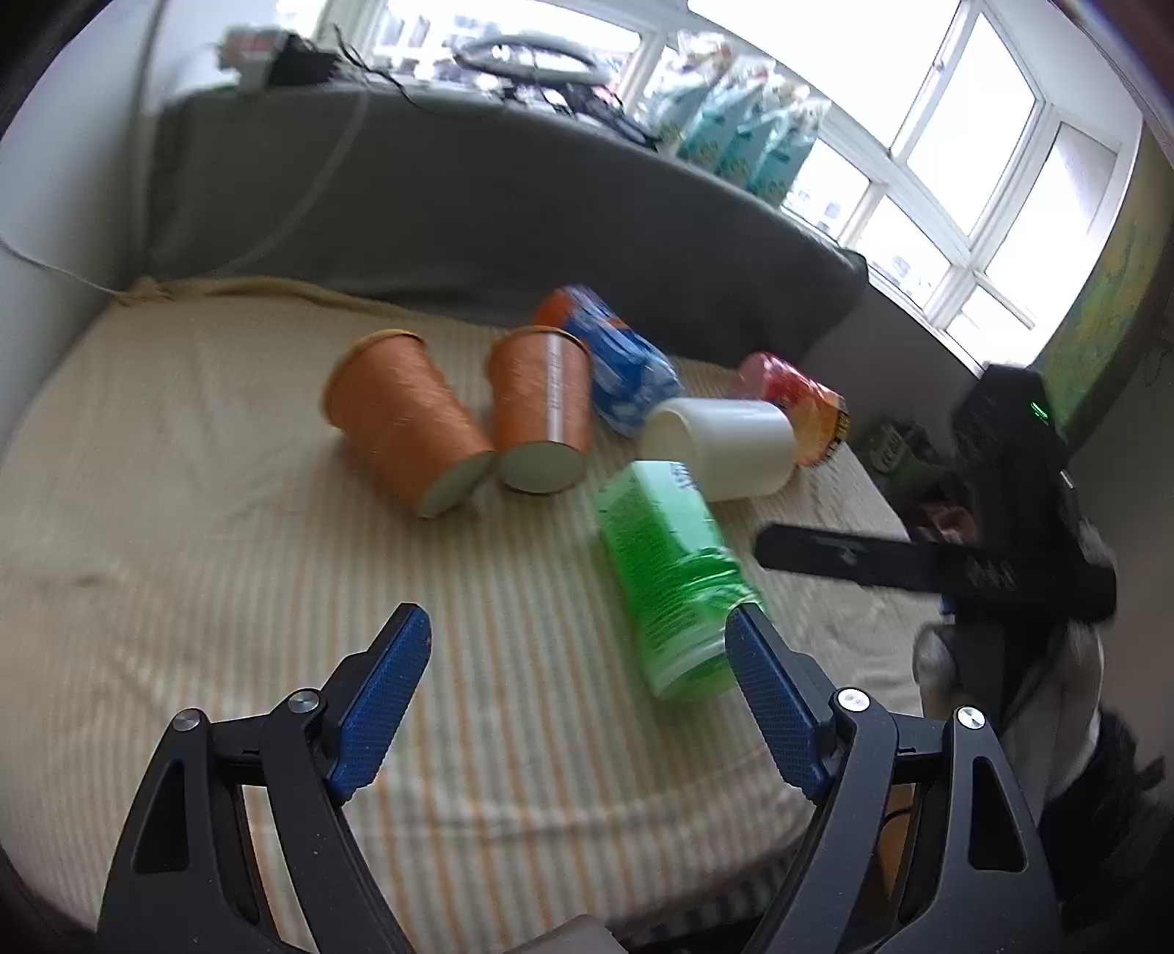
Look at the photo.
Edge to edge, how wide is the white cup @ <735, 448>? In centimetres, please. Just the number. 6.7
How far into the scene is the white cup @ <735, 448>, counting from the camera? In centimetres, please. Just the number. 27.2
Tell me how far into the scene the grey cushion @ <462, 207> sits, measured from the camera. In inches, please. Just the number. 13.1
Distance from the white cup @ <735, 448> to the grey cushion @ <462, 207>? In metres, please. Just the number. 0.307
